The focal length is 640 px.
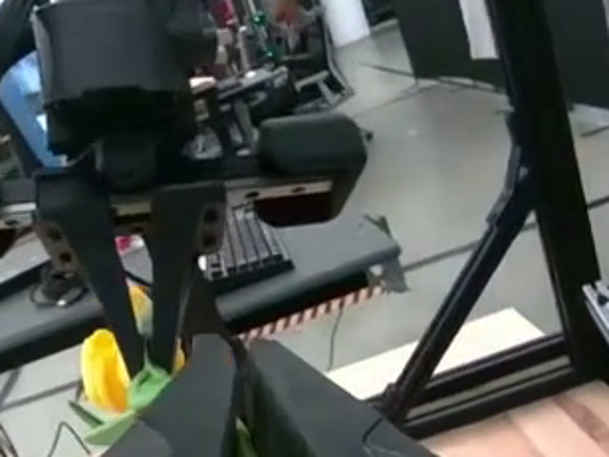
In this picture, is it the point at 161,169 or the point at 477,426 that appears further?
the point at 477,426

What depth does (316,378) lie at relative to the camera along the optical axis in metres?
0.089

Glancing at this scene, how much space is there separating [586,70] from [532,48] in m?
3.741

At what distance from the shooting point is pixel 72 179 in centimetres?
24.2

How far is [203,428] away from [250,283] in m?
0.968

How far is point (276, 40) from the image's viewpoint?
5121mm

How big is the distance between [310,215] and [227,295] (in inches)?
29.07

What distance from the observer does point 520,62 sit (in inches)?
23.54

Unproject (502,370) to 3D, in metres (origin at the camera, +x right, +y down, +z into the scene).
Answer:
(0.209, 0.154, 0.740)

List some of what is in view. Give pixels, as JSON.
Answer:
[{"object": "yellow bud", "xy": [108, 368]}]

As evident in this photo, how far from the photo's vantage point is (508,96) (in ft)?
2.030

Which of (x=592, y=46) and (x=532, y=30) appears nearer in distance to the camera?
(x=532, y=30)

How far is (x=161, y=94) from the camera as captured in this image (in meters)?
0.224

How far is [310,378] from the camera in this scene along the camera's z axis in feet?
0.293

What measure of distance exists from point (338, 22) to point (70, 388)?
394.1 cm

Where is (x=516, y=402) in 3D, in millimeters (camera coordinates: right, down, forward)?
(213, 179, 703)

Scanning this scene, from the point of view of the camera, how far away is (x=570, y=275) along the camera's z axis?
66.7cm

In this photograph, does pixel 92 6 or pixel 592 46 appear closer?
pixel 92 6
